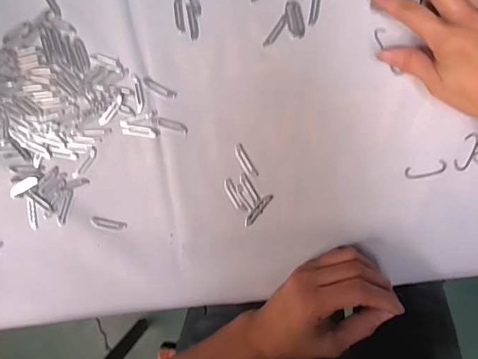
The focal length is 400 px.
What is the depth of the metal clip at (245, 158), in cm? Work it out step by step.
Edges: (237, 144), (255, 176)
Real size ≈ 3.5 cm
Apparent size = √((255 - 237)² + (176 - 144)²) = 37 px
Distance = focal length · real size / apparent size = 400 · 3.5 / 37 = 37.8 cm
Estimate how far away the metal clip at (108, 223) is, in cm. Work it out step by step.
Edges: (90, 220), (126, 228)
Real size ≈ 3.7 cm
Apparent size = √((126 - 90)² + (228 - 220)²) = 37 px
Distance = focal length · real size / apparent size = 400 · 3.7 / 37 = 40.0 cm
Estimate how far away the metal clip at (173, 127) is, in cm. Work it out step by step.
Edges: (156, 121), (188, 130)
Real size ≈ 3.1 cm
Apparent size = √((188 - 156)² + (130 - 121)²) = 33 px
Distance = focal length · real size / apparent size = 400 · 3.1 / 33 = 37.6 cm
